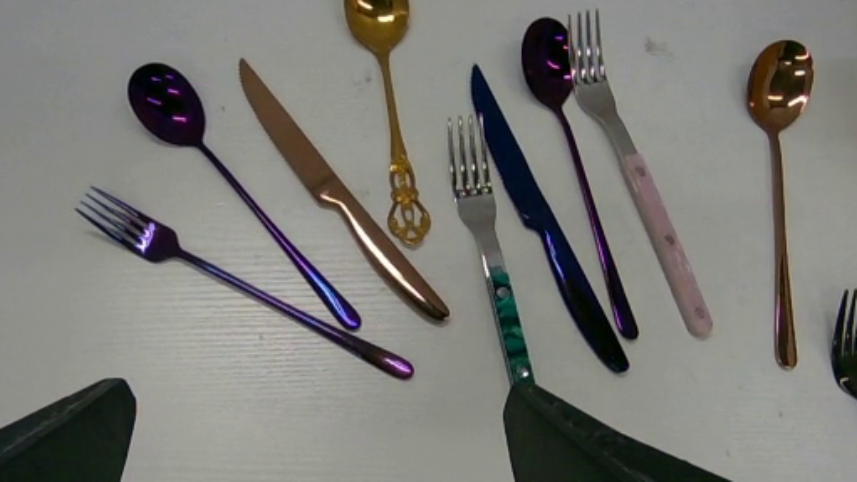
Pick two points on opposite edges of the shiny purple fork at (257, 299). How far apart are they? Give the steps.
Physical span: about 21.1 cm
Edge pixels: (82, 201), (400, 379)
Span in the image = sqrt((400 - 82)^2 + (379 - 201)^2) = 364 px
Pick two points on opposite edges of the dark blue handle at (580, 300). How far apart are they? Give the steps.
Physical span: about 9.2 cm
Edge pixels: (545, 229), (616, 372)
Span in the image = sqrt((616 - 545)^2 + (372 - 229)^2) = 160 px
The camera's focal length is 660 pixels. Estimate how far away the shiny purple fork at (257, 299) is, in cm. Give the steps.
Depth = focal length * physical span / span in the image = 660 * 21.1 / 364 = 38.3 cm
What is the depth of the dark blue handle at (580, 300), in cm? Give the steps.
Depth = focal length * physical span / span in the image = 660 * 9.2 / 160 = 37.9 cm
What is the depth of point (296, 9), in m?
0.437
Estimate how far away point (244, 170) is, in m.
0.403
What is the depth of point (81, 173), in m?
0.403
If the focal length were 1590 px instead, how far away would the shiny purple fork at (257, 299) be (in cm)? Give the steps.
Depth = focal length * physical span / span in the image = 1590 * 21.1 / 364 = 92.2 cm
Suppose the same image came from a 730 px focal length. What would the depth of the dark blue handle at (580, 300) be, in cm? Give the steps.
Depth = focal length * physical span / span in the image = 730 * 9.2 / 160 = 42.0 cm
